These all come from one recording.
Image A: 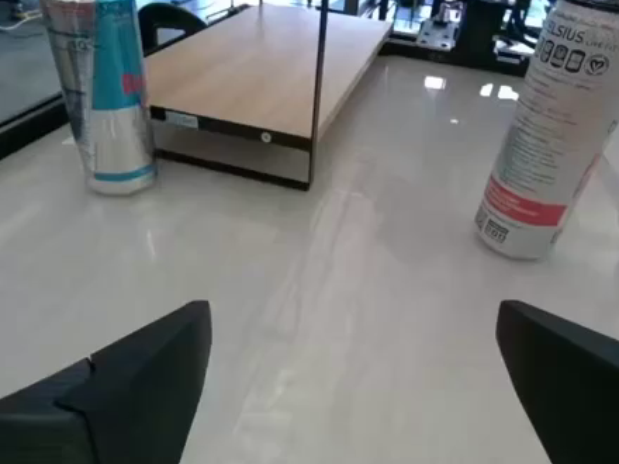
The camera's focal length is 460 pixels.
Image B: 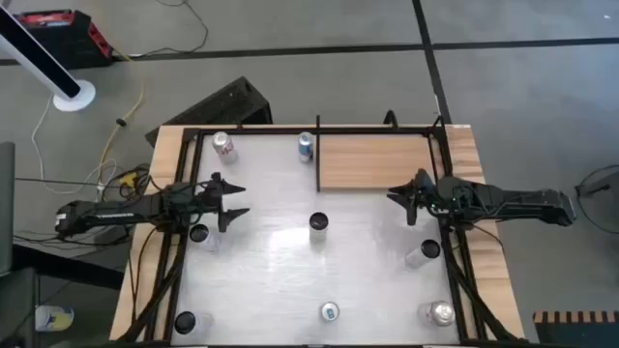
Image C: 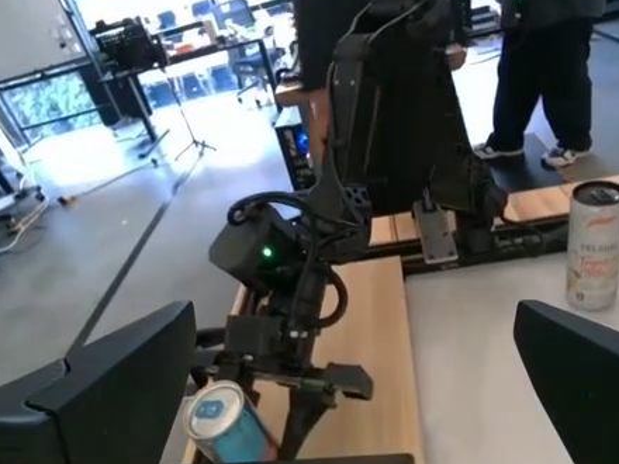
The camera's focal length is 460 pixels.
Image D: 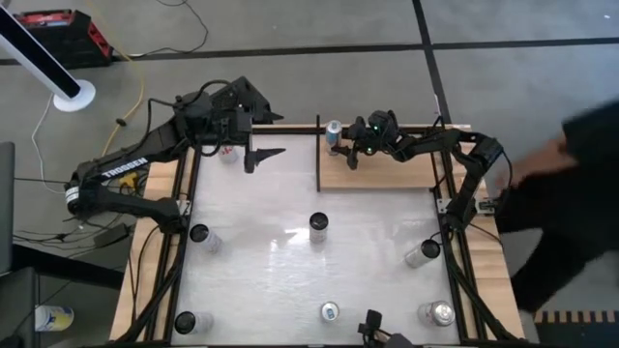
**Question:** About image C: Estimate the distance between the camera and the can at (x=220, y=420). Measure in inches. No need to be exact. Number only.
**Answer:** 14

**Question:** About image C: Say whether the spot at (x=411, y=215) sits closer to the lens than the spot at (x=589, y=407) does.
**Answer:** no

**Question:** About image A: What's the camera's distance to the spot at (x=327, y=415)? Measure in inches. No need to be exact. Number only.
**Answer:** 8

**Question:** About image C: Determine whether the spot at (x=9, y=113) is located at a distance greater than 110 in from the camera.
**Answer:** yes

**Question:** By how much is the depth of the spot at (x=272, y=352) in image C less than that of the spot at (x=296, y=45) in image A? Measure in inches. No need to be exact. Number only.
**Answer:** 5

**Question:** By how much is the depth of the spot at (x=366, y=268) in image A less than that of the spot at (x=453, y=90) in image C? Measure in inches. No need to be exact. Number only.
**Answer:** 10

